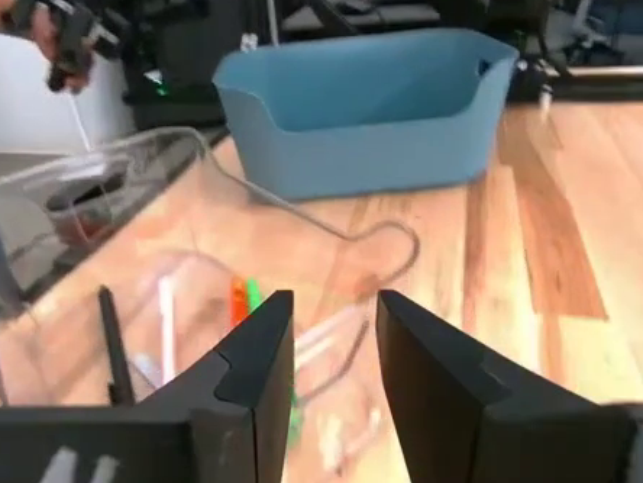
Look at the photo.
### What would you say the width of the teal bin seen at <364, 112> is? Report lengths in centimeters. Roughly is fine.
About 25 centimetres

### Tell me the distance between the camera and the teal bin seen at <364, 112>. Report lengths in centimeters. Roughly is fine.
About 57 centimetres

